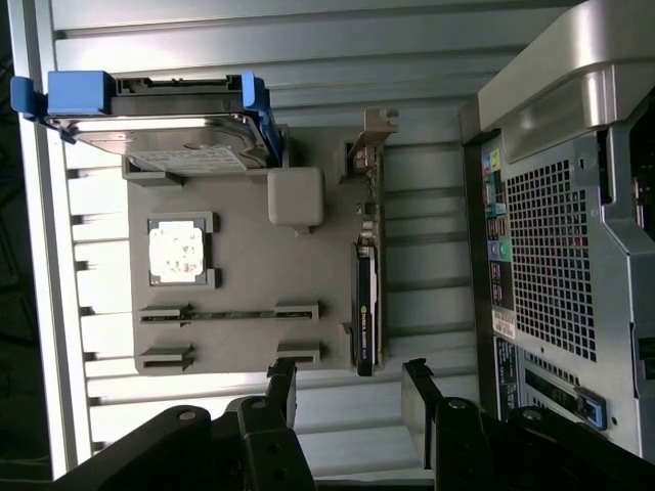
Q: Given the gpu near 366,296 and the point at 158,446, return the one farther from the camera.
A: the gpu near 366,296
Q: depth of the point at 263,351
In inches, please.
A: 14 in
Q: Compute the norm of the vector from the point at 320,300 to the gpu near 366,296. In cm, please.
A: 8 cm
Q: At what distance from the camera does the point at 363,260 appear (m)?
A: 0.27 m
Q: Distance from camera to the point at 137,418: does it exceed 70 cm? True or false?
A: false
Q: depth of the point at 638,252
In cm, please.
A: 18 cm
